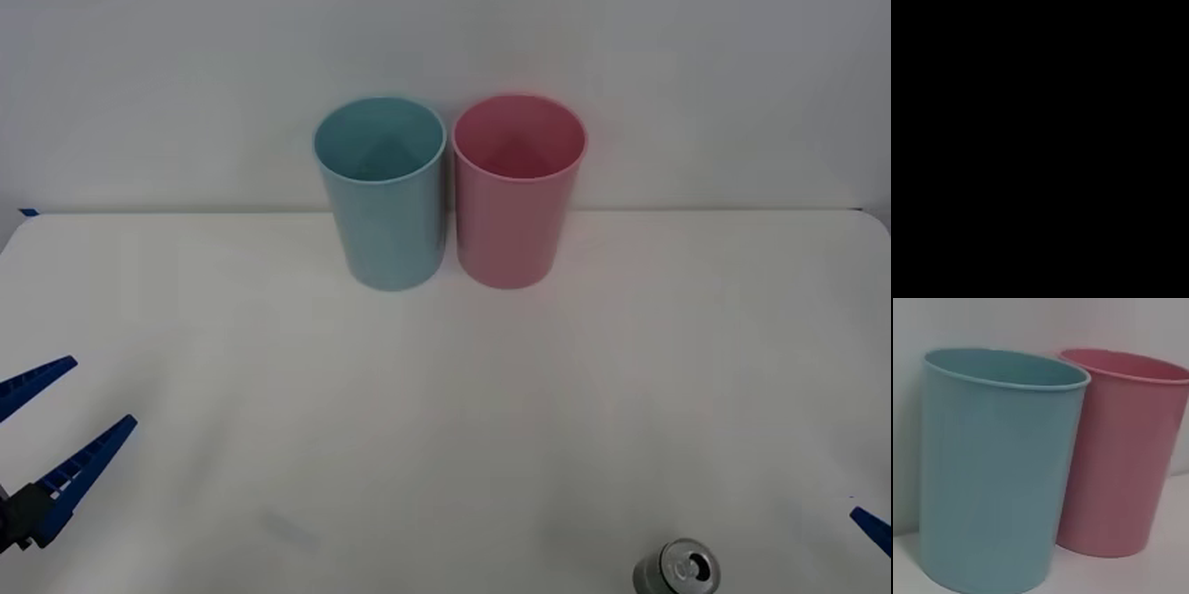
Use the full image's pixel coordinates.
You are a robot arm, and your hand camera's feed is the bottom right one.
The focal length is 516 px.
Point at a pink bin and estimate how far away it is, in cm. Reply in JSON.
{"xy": [1124, 453], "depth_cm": 56.5}
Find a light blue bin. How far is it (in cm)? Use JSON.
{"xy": [1000, 471], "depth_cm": 46.3}
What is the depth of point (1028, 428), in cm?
44.8
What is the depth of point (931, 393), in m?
0.46
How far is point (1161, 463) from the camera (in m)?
0.59
